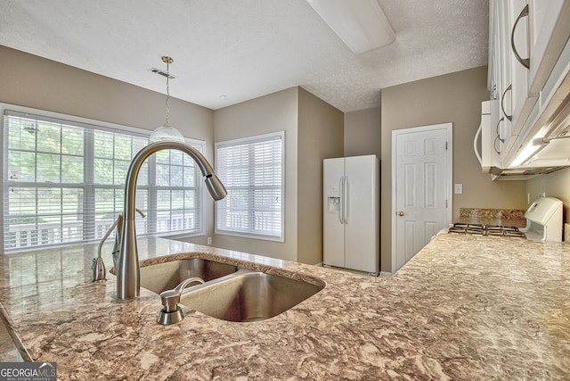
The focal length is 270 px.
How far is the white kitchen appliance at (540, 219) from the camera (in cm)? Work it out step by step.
Endpoints: (542, 197), (542, 241)
Real size ~ 28.1 cm
Size in pixels = 241 - 197 = 44 px
Distance = focal length * real size / size in pixels = 270 * 28.1 / 44 = 172.4 cm
